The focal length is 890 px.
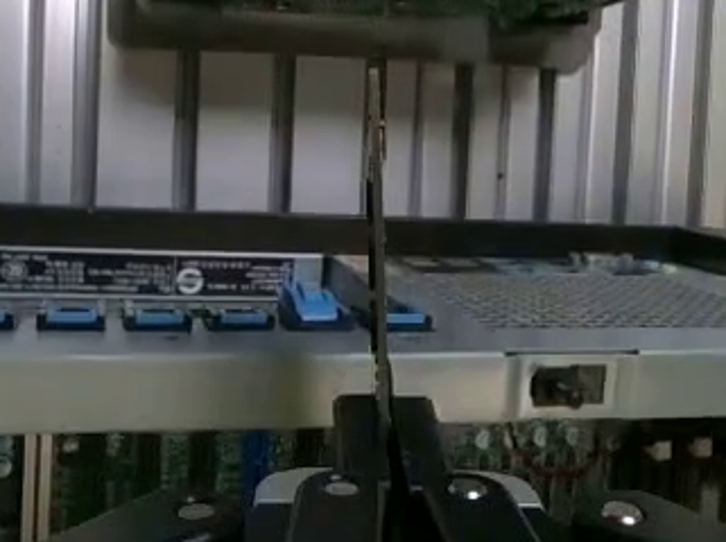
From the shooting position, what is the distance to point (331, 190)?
0.378 m

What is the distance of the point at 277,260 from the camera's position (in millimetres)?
354

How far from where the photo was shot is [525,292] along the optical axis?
0.997 feet

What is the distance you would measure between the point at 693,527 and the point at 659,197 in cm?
34.4

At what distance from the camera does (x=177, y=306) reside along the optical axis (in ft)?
1.121

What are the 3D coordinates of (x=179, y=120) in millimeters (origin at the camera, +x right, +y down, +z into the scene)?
(-75, -61, 355)

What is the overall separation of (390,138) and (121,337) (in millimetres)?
205

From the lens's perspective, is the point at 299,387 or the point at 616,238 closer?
the point at 299,387

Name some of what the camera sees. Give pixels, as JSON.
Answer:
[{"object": "ram", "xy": [376, 235]}]

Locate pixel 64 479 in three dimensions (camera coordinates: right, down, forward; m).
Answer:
(-0.114, 0.079, 0.342)

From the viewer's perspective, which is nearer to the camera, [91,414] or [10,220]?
[91,414]

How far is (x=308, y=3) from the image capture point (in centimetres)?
31.6

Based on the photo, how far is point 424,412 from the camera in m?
0.148

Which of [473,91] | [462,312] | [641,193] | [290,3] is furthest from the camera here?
[641,193]

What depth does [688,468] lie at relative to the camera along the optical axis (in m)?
0.421

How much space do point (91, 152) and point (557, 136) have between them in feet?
0.676

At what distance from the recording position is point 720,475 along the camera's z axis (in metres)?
0.419

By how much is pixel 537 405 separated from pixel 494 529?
12.0 cm
